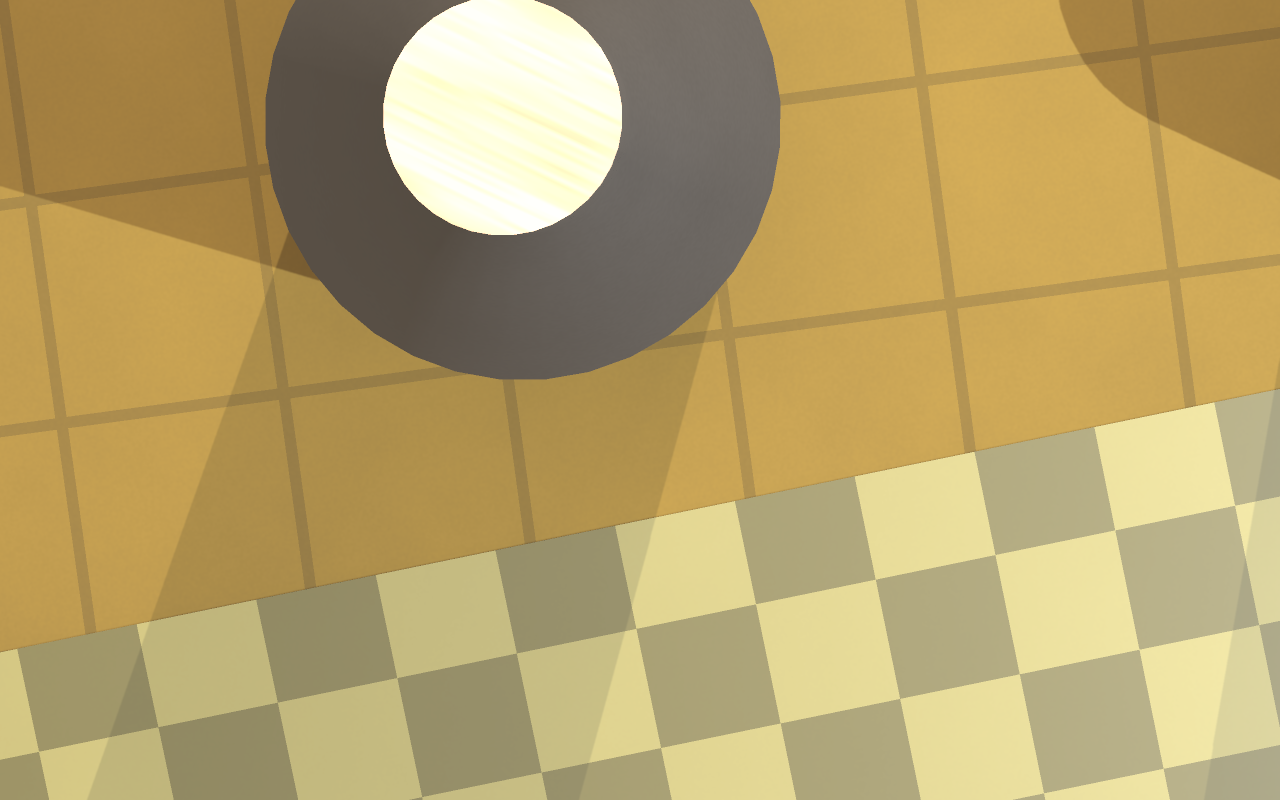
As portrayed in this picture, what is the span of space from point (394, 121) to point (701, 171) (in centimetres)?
9.8

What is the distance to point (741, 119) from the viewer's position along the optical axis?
0.769 m

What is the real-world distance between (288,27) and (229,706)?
224mm

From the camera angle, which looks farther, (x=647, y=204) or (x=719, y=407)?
(x=719, y=407)

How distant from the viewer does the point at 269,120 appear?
0.781 m

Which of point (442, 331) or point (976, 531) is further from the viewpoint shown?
point (976, 531)

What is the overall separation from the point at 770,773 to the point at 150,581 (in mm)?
119

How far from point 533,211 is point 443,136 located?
1.5 cm

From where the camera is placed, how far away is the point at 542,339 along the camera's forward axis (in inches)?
30.30

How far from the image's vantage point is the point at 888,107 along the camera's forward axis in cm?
96.9

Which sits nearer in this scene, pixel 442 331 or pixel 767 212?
pixel 442 331

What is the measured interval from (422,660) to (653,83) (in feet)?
0.830

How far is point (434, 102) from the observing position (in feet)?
2.192

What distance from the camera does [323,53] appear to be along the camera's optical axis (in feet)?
2.506

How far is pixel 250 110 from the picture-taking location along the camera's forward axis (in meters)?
0.969

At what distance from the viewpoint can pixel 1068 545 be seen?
38.26 inches

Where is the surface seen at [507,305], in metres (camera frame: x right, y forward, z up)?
(-0.019, 0.757, 0.013)

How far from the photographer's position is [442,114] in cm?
66.8

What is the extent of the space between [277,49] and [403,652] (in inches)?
8.46

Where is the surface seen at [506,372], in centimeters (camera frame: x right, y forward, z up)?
(-2.0, 78.2, 0.4)

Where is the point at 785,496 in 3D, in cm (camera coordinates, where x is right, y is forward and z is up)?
(2.7, 97.1, -1.8)
